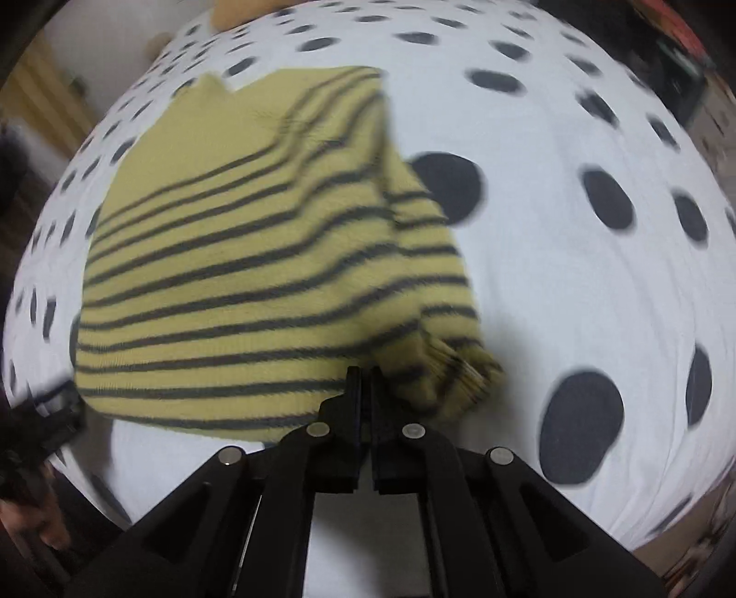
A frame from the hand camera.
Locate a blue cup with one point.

There isn't a blue cup in this view.

Find the white bedspread and give the pixel.

(552, 285)

Measure the straight-line distance from the spot at (502, 218) to the bunched cuff at (460, 368). Give it in metres.

approximately 0.10 metres

How far away from the viewer does the spot at (438, 442) sit (metres)?

approximately 0.07 metres

Is there a yellow knit sweater in this image? (yes/no)

yes

